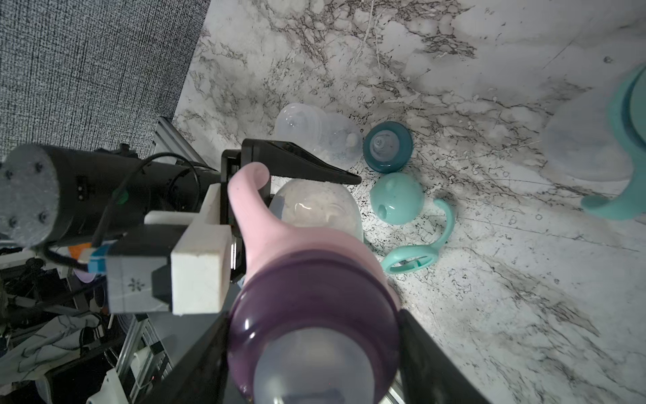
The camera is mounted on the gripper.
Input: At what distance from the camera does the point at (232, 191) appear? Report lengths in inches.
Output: approximately 4.7 inches
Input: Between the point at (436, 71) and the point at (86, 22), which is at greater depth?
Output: the point at (86, 22)
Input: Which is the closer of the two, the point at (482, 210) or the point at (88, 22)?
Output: the point at (482, 210)
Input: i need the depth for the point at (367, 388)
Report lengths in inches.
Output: approximately 3.0 inches
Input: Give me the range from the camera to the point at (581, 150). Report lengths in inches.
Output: approximately 9.2 inches
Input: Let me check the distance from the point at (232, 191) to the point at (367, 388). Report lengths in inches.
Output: approximately 3.9 inches
